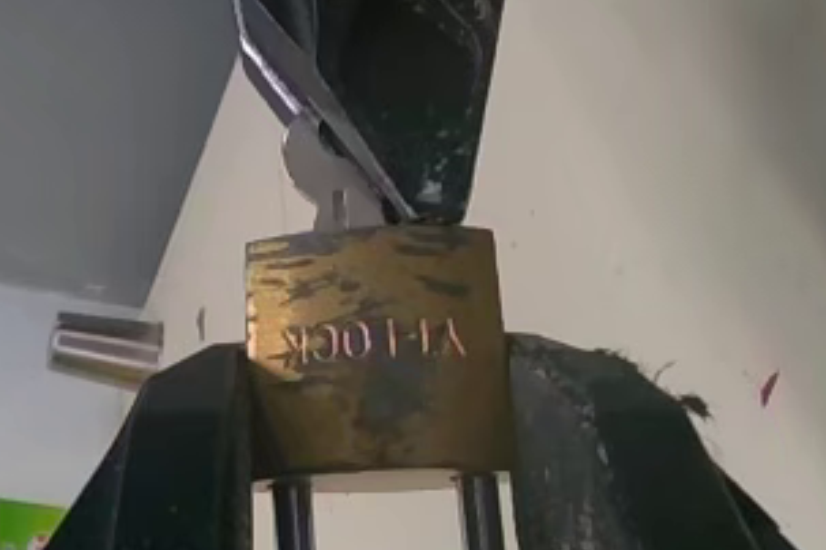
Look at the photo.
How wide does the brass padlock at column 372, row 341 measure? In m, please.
Looks like 0.023 m.
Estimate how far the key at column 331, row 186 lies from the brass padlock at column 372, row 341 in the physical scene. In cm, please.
My estimate is 2.3 cm.
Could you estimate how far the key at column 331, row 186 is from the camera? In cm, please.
I'd estimate 11.3 cm.
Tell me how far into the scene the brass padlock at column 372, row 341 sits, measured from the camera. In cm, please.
The brass padlock at column 372, row 341 sits about 9.6 cm away.
